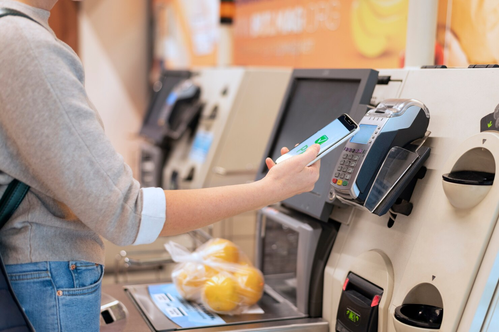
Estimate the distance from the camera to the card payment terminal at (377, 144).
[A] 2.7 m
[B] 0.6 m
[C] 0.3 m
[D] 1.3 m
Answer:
D
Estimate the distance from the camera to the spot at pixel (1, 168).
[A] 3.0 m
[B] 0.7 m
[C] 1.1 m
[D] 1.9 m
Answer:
C
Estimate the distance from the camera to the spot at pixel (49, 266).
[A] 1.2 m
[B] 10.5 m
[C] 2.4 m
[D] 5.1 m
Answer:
A
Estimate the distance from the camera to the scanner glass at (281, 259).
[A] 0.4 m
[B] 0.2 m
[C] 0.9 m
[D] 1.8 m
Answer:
D
